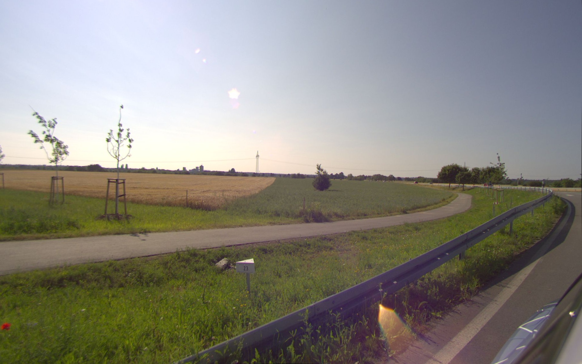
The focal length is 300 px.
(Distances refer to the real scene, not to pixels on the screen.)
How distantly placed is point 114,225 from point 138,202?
1131cm

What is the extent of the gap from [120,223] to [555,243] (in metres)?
13.7

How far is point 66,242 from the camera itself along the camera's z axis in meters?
8.08

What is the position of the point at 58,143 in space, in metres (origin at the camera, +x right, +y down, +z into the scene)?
(-14.72, -2.18, 19.38)

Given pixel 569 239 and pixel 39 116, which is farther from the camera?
pixel 39 116

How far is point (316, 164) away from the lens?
76240mm

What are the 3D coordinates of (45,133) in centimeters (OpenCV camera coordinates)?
(-1556, -277, 1941)

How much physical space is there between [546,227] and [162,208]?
17952 millimetres

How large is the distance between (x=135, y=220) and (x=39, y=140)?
1262 cm

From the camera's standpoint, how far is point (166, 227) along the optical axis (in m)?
11.1

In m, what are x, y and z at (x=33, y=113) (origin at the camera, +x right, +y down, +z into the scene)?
(-16.35, -4.00, 19.39)

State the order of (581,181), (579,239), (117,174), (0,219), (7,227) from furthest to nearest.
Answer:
1. (581,181)
2. (117,174)
3. (0,219)
4. (7,227)
5. (579,239)

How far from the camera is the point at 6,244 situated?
777 cm

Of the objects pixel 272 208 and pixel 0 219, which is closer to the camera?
pixel 0 219

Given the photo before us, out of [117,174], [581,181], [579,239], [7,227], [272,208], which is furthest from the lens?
[581,181]

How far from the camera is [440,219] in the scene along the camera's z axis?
20628mm

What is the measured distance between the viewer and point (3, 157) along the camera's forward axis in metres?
29.5

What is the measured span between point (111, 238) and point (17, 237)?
2461 mm

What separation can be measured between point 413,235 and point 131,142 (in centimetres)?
1331

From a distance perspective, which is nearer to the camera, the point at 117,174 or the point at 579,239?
the point at 579,239

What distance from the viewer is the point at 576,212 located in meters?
13.1

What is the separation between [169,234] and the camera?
32.7ft

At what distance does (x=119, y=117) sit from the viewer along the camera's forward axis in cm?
1431
